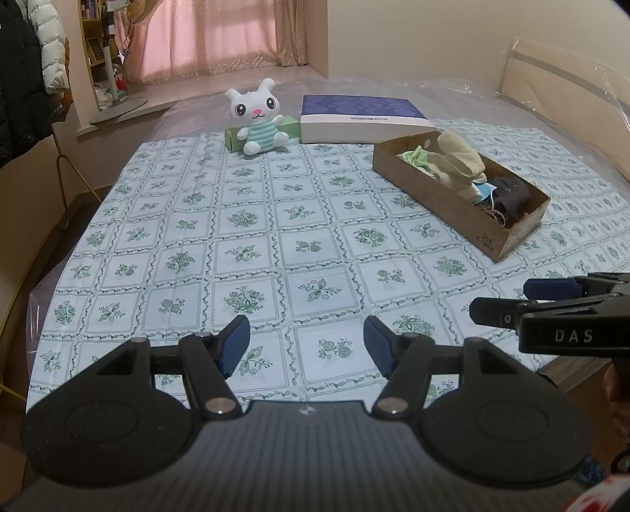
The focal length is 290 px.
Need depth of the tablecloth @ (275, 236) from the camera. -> about 0.461 m
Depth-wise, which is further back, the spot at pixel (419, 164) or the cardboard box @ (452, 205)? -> the spot at pixel (419, 164)
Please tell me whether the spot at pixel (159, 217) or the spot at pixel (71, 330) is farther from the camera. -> the spot at pixel (159, 217)
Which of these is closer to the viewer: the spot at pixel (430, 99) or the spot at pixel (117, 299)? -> the spot at pixel (117, 299)
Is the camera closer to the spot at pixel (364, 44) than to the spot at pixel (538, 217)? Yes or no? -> no
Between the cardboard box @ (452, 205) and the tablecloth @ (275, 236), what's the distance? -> about 0.300 m
